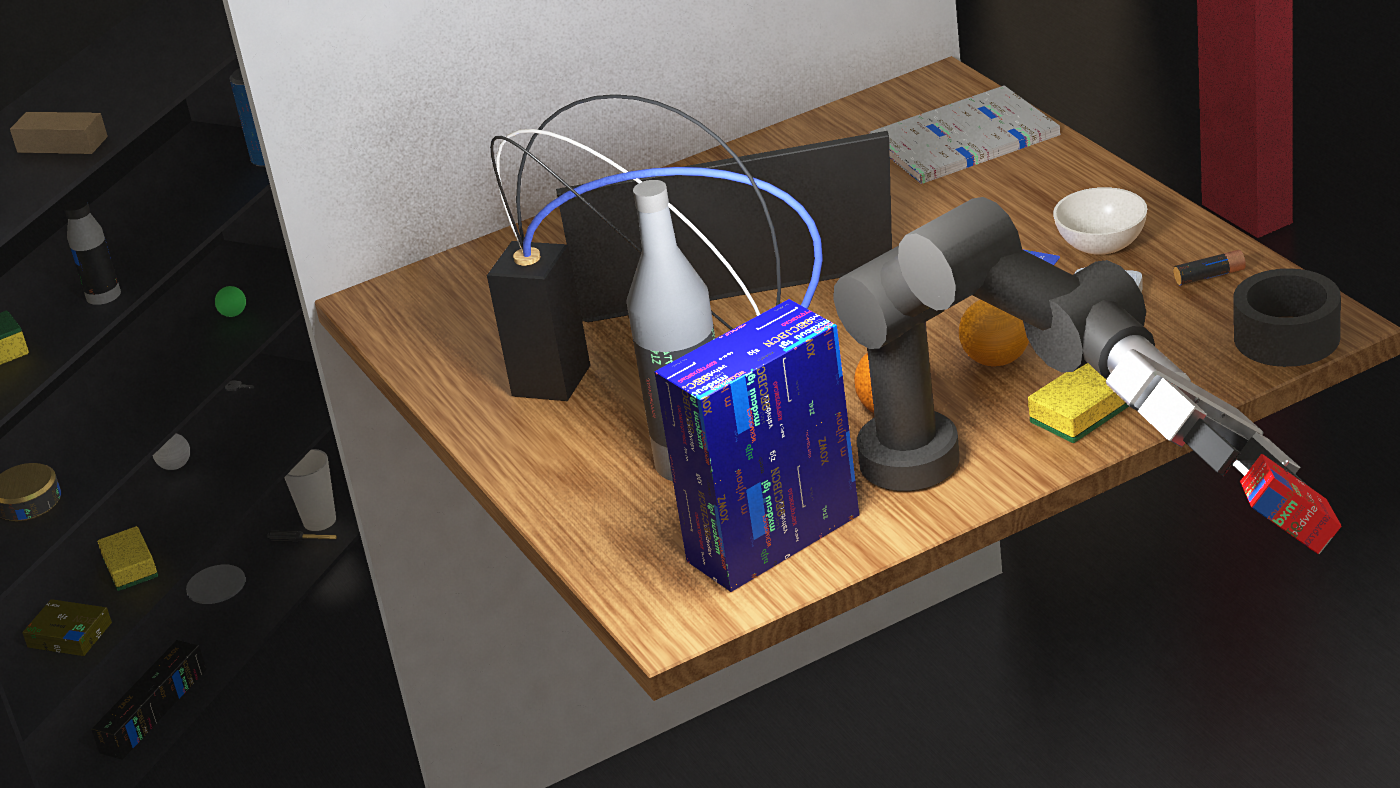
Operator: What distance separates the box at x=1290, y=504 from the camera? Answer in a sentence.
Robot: I'd estimate 192 centimeters.
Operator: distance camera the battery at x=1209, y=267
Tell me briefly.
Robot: 258 centimeters or so.
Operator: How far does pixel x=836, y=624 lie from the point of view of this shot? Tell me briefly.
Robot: Approximately 341 centimeters.
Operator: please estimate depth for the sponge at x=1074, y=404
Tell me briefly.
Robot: Somewhere near 239 centimeters.
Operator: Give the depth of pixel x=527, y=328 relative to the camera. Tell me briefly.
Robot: 252 centimeters, roughly.
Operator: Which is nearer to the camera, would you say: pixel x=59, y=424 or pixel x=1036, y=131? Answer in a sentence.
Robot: Pixel x=1036, y=131 is nearer the lens.
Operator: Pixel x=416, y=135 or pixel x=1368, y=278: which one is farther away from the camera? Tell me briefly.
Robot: Pixel x=1368, y=278.
